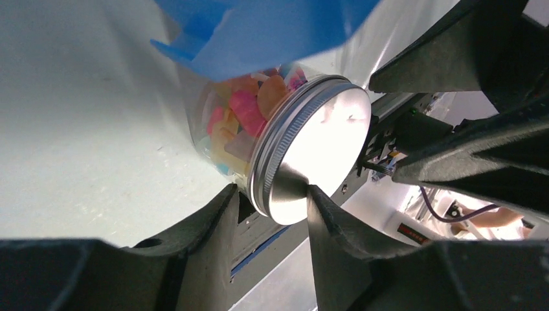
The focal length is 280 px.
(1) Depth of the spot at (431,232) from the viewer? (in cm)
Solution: ~70.0 cm
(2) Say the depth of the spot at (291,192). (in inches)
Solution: ~5.3 in
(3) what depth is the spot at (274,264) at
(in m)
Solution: ~0.325 m
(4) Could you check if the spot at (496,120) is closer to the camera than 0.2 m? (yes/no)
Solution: yes
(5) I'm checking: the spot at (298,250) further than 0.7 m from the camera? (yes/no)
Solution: no
